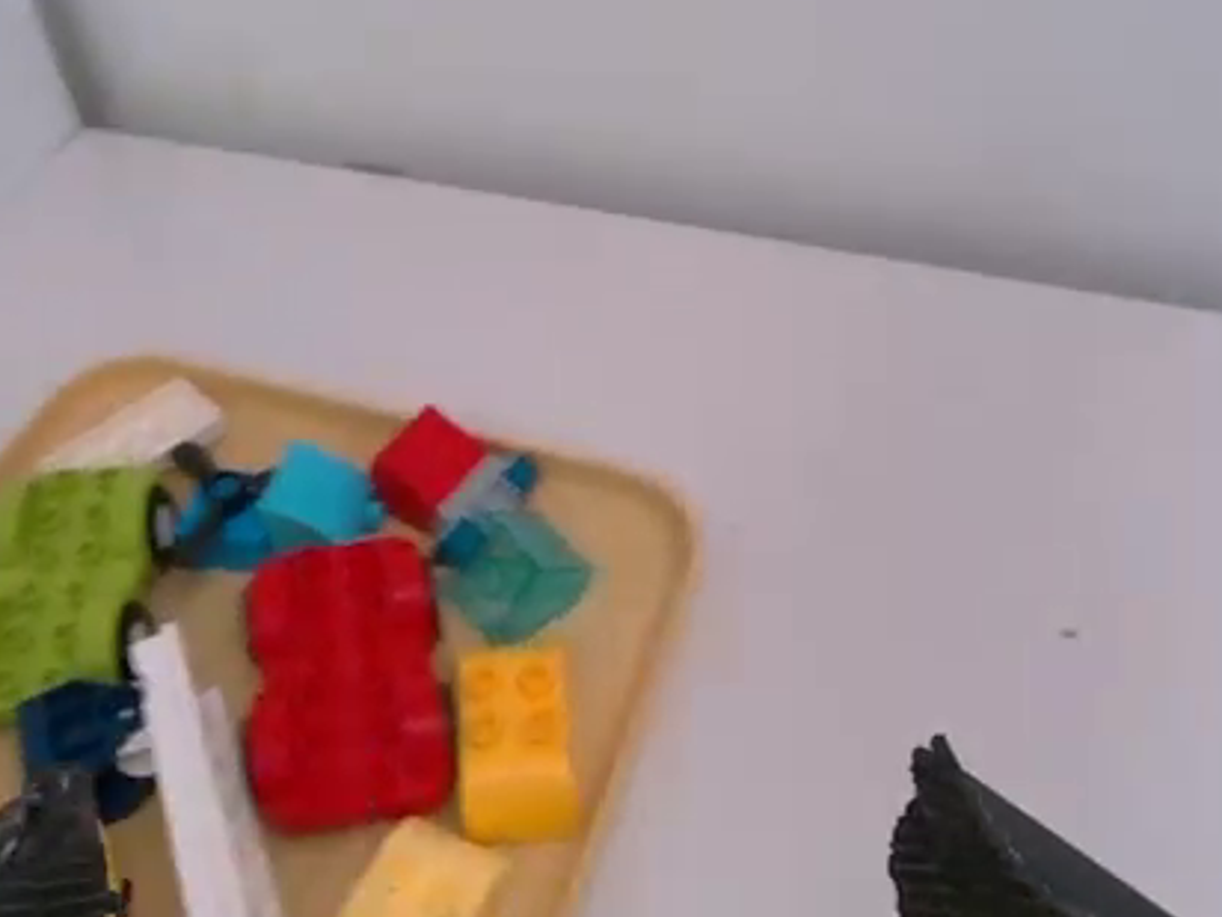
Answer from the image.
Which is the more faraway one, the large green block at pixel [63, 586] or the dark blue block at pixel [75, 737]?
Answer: The large green block is farther.
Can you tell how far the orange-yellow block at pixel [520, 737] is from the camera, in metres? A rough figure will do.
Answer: 0.34 metres from the camera.
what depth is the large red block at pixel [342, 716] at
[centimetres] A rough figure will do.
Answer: Looks like 34 centimetres.
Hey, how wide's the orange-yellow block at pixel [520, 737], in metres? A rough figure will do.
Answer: Around 0.03 metres, I'd say.
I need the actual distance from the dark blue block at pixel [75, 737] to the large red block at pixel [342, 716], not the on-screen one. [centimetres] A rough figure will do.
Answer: Estimated: 8 centimetres.
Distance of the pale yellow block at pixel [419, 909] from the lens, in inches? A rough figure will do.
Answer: 12 inches from the camera.
